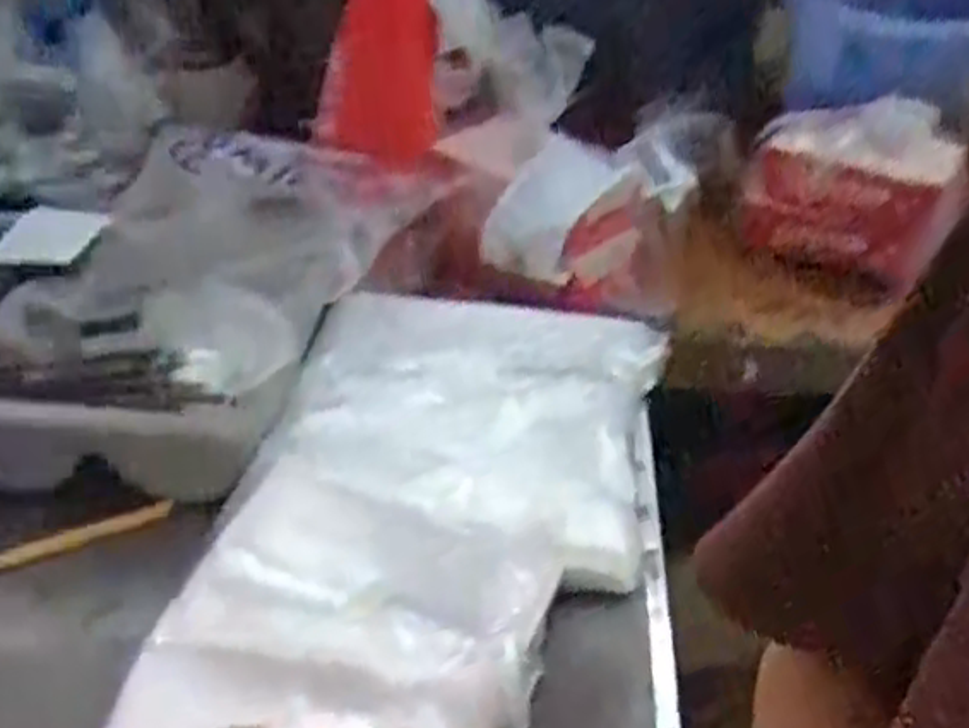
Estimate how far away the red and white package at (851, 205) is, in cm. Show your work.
Endpoints: (739, 183), (965, 183)
Real span ≈ 22.2 cm
Apparent span = 965 - 739 = 226 px
Focal length ≈ 1120 px
Distance from the camera = focal length · real span / apparent span = 1120 · 22.2 / 226 = 110.0 cm
